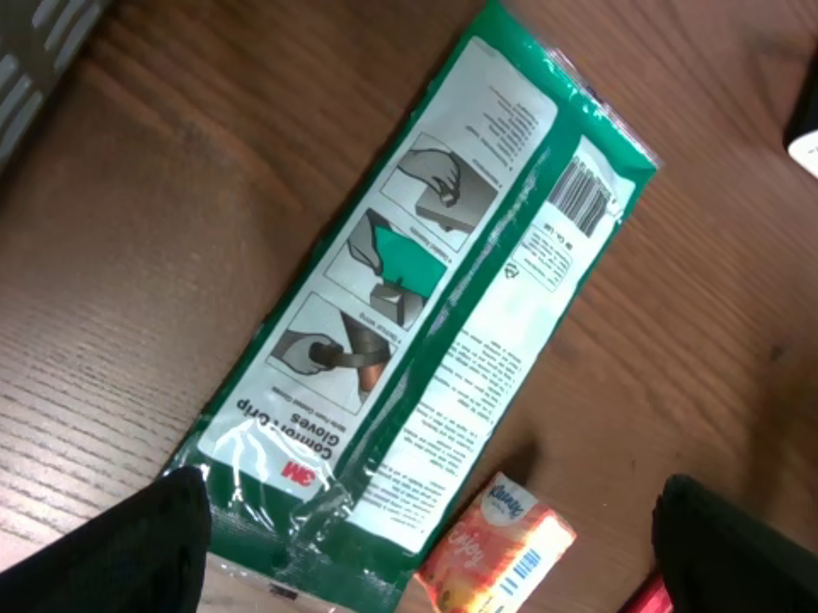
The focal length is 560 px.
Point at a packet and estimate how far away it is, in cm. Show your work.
Pixel: (353, 414)
Edges: (258, 571), (575, 78)
Size in the image = sqrt((575 - 258)**2 + (571 - 78)**2) = 586 px
Actual size ~ 30.1 cm
Distance = focal length * actual size / size in the image = 560 * 30.1 / 586 = 28.8 cm
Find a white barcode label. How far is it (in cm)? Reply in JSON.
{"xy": [580, 194], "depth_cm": 30.7}
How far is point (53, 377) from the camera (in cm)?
23.1
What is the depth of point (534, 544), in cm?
26.7
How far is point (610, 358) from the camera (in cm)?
34.1
